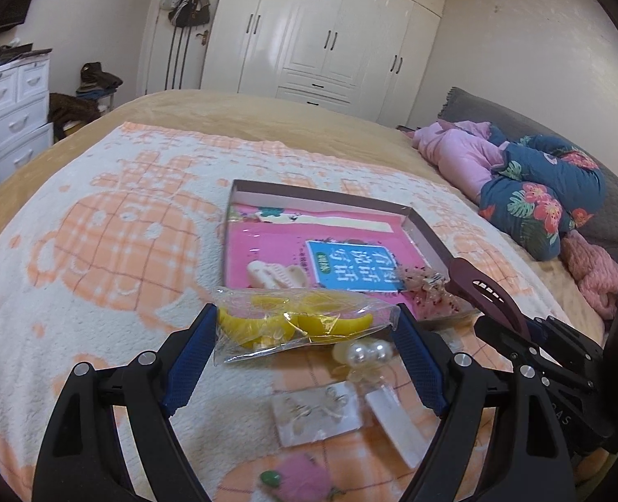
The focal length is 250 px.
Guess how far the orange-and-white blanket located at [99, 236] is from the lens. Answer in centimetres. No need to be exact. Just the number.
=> 22
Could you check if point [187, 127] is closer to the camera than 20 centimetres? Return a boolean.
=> False
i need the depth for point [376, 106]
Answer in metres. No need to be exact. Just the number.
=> 2.44
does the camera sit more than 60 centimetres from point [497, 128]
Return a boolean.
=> True
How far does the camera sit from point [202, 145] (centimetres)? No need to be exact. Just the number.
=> 48
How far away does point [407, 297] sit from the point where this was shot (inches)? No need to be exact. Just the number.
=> 11
